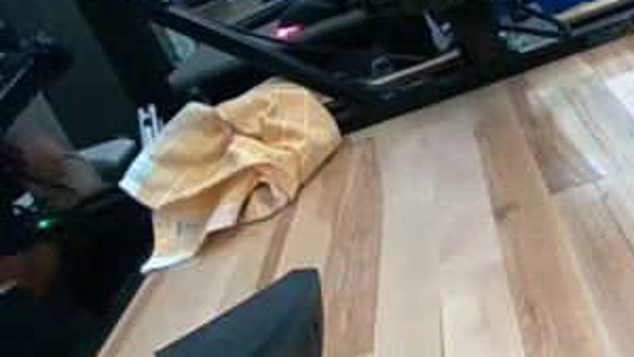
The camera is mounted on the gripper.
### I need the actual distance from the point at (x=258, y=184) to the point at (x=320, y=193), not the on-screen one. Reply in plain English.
A straight line from the point at (x=258, y=184) to the point at (x=320, y=193) would be 6.1 centimetres long.

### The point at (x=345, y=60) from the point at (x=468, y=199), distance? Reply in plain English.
Measured in 3D, the distance from the point at (x=345, y=60) to the point at (x=468, y=199) is 54.2 centimetres.

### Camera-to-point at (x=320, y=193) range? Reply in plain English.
The range from the camera to the point at (x=320, y=193) is 66.0 centimetres.

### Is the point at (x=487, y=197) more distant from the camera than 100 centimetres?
No

